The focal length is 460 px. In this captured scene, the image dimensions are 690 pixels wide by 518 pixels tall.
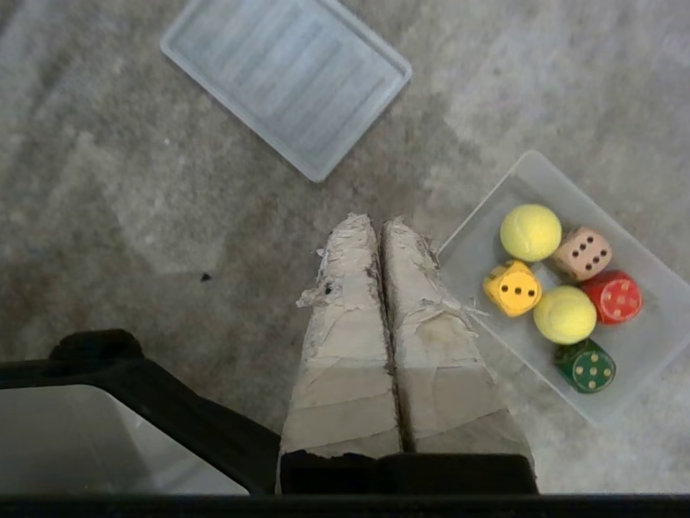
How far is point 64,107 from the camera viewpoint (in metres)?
0.587

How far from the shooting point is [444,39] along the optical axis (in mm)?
556

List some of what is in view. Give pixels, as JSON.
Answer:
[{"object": "translucent plastic clear box", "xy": [666, 339]}]

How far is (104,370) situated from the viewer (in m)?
0.365

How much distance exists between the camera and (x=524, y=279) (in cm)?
51.1

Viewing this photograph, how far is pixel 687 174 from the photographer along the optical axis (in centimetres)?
54.9

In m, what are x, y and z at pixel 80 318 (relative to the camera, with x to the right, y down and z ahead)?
(-0.349, 0.078, 0.600)

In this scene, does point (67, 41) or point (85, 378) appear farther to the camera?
point (67, 41)

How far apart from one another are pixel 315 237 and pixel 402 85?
0.212 metres

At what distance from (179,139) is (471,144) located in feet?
1.189

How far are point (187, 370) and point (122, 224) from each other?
20.7 cm

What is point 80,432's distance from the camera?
1.147ft

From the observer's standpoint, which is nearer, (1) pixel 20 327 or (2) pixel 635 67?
(2) pixel 635 67

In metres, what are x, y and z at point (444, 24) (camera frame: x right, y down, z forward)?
(0.119, -0.281, 0.556)

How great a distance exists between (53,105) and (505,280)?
0.602 metres

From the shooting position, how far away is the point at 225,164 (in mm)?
578

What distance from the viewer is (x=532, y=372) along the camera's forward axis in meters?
0.571

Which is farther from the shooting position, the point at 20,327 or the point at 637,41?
the point at 20,327
